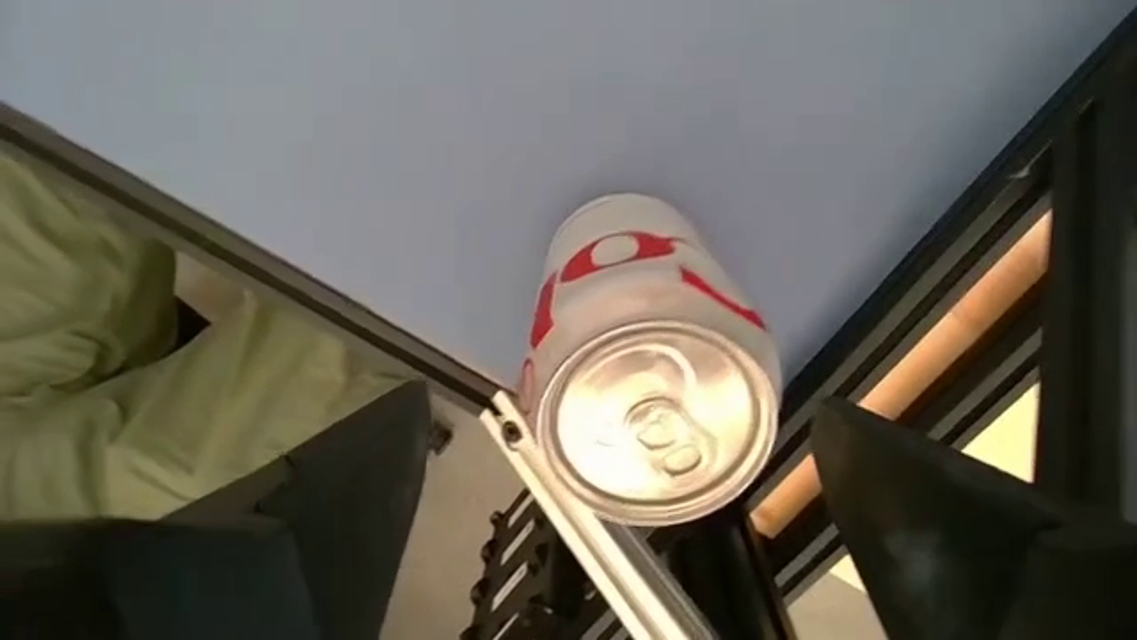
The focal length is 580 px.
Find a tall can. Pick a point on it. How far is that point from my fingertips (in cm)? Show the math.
Where the fingertips would meet: pixel (630, 421), depth ≈ 10.9 cm
Tall can: pixel (649, 388), depth ≈ 13.0 cm
Forward = object depth − fingertip depth = 13.0 − 10.9 = 2.1 cm
Right of the fingertips ≈ 0.6 cm
Down from the fingertips ≈ -0.4 cm
Distance = √(forward² + right² + down²) = √(2.1² + 0.6² + (-0.4)²) = 2.2 cm
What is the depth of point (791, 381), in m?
0.251
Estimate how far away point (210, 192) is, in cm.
23.0
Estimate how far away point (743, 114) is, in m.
0.210
